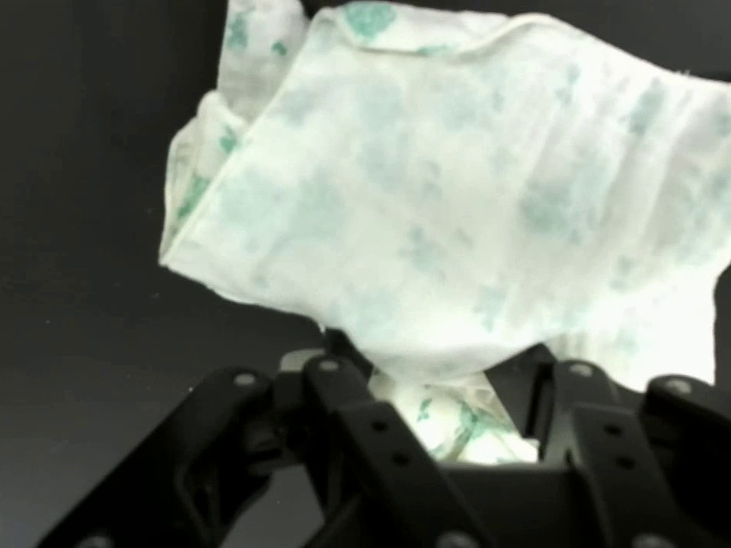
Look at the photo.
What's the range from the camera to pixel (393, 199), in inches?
5.6 inches
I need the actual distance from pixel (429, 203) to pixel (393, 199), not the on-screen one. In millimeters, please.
9 millimeters
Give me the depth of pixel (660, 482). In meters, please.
0.087 meters
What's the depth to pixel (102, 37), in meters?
0.138 meters
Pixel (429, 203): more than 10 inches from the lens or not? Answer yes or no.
No
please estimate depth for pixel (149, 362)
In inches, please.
7.4 inches
